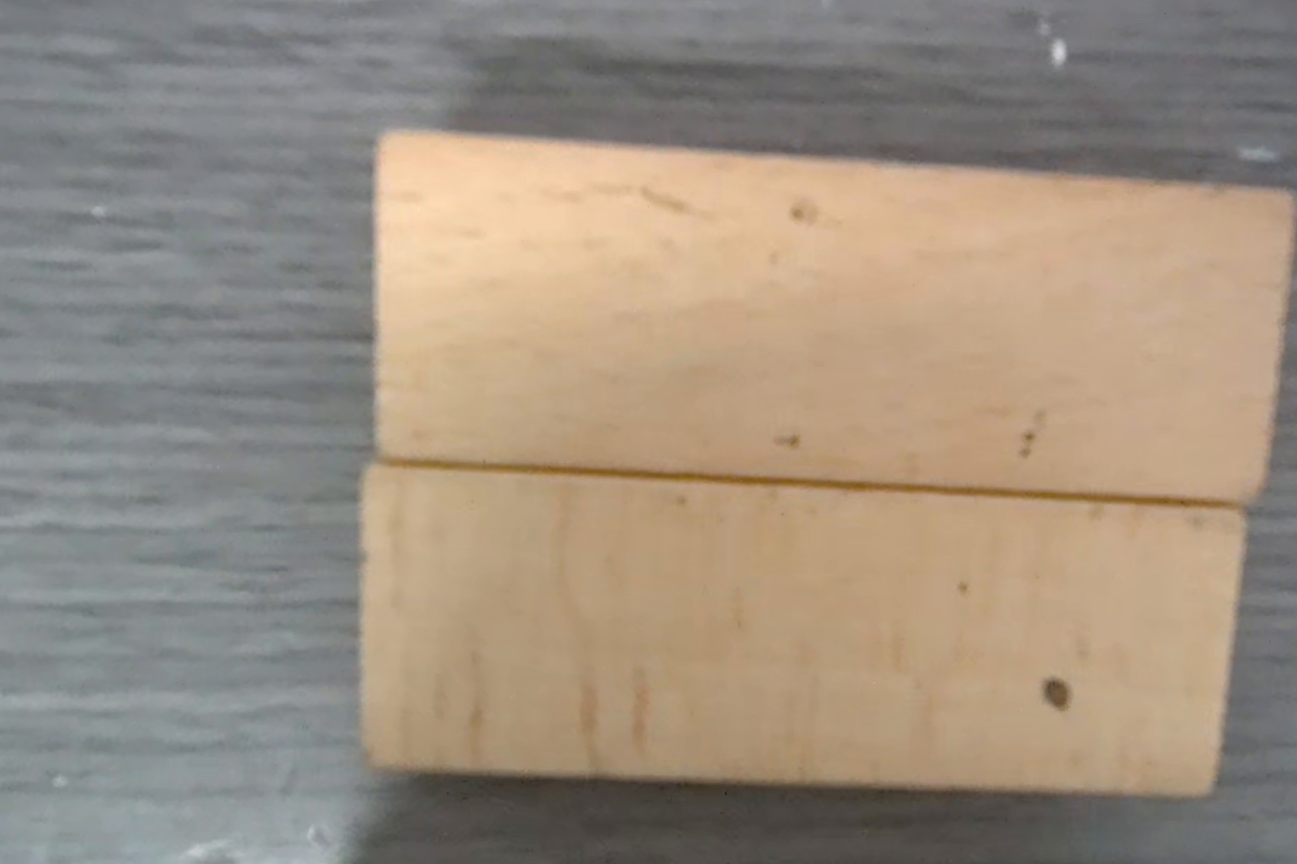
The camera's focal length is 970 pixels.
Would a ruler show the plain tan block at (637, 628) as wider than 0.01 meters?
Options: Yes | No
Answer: Yes
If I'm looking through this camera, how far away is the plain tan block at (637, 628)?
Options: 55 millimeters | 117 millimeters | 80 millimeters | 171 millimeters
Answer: 80 millimeters
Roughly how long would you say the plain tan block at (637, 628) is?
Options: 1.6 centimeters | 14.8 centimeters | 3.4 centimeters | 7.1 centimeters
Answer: 7.1 centimeters
